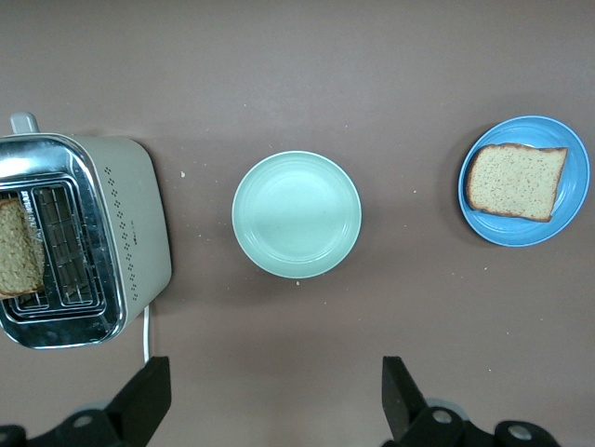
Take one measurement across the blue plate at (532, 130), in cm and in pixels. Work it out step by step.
True size ≈ 19.8 cm
Opposite edges: (523, 116), (523, 246)
Size in pixels = 246 − 116 = 130 px
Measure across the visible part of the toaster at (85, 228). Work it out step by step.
True size ≈ 24.6 cm
Opposite edges: (85, 136), (85, 345)
Size in pixels = 345 − 136 = 209 px
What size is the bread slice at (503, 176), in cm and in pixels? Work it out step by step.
True size ≈ 13.7 cm
Opposite edges: (467, 171), (557, 185)
Size in pixels = √((557 − 467)² + (185 − 171)²) = 91 px
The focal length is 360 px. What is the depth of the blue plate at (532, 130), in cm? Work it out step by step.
Distance = focal length × true size ÷ size in pixels = 360 × 19.8 ÷ 130 = 54.8 cm
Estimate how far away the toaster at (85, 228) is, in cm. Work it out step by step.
Distance = focal length × true size ÷ size in pixels = 360 × 24.6 ÷ 209 = 42.4 cm
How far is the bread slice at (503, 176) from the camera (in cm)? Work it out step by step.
Distance = focal length × true size ÷ size in pixels = 360 × 13.7 ÷ 91 = 54.2 cm
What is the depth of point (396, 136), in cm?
55.3
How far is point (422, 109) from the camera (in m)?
0.55
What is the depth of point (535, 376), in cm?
64.0
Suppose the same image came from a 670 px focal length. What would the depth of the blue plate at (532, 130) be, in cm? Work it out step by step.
Distance = focal length × true size ÷ size in pixels = 670 × 19.8 ÷ 130 = 102.0 cm
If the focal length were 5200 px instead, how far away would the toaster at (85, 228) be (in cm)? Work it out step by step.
Distance = focal length × true size ÷ size in pixels = 5200 × 24.6 ÷ 209 = 612.1 cm
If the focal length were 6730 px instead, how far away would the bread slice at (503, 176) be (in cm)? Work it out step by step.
Distance = focal length × true size ÷ size in pixels = 6730 × 13.7 ÷ 91 = 1013.2 cm
